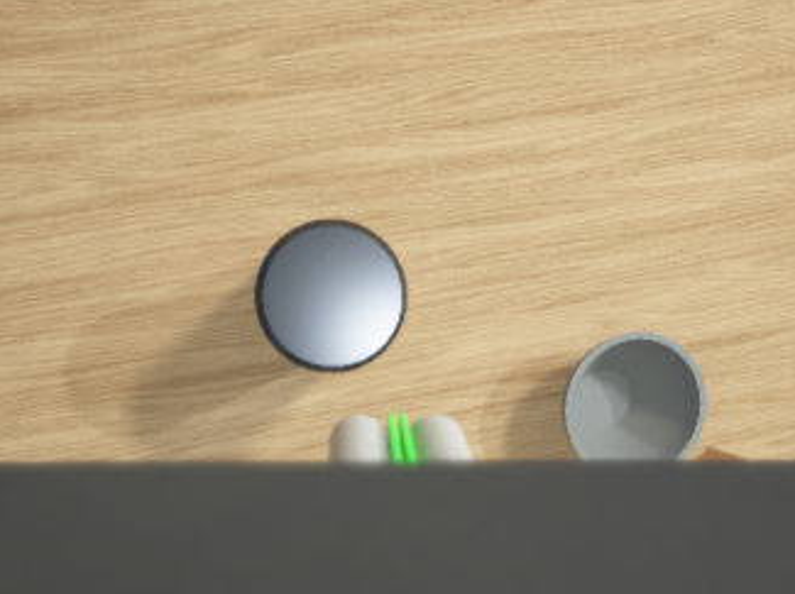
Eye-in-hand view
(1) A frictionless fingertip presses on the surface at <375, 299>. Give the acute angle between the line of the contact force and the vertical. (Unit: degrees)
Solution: 0
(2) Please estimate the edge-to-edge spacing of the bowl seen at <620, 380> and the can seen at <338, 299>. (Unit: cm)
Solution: 12.5
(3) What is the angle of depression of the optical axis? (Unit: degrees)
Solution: 78
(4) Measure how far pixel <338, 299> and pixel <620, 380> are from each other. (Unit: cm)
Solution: 24.0
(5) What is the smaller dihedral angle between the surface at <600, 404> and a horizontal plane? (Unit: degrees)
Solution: 0
